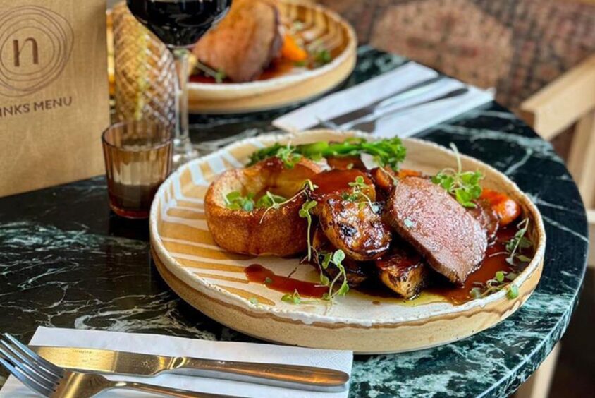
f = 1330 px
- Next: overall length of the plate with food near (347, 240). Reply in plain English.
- The estimate for the length of the plate with food near (347, 240) is 27cm.
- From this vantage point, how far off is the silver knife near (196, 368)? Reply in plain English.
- The distance between the lens and the silver knife near (196, 368) is 82cm.
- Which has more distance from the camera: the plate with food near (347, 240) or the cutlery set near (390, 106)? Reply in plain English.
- Comparing the plate with food near (347, 240) and the cutlery set near (390, 106), the more distant object is the cutlery set.
